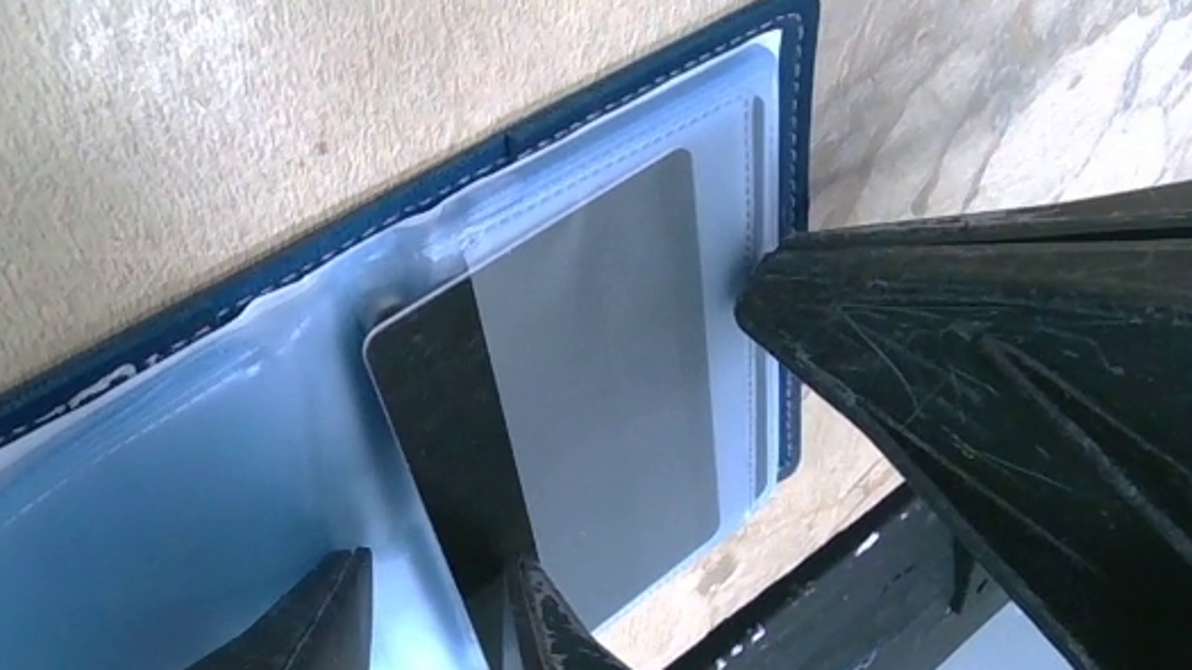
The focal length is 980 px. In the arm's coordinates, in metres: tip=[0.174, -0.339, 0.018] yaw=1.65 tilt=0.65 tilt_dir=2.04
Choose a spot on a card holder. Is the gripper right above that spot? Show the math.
Card holder: at (12, 575)
Where the gripper would land: (403, 544)
Error right in the picture ≈ -0.053 m
Error up in the picture ≈ 0.023 m (measured parallel to the ground, though from here the point appears below the landing spot)
Picture right, in the arm's axes = (cos(yaw), sin(yaw)) = (cos(1.65), sin(1.65)) = (-0.079, 0.997)
Picture up, in the arm's axes = (-sin(yaw), cos(yaw)) = (-0.997, -0.079)
Move = error right × picture right + error up × picture up = -0.053 × (-0.079, 0.997) + 0.023 × (-0.997, -0.079) = (-0.019, -0.055) m
Goal = tip + move = (0.174, -0.339) + (-0.019, -0.055) = (0.155, -0.394) m
Distance to move = √((-0.019)² + (-0.055)²) = 0.058 m
Lined up (within 0.02 m)? 0.058 ≥ 0.02, so no
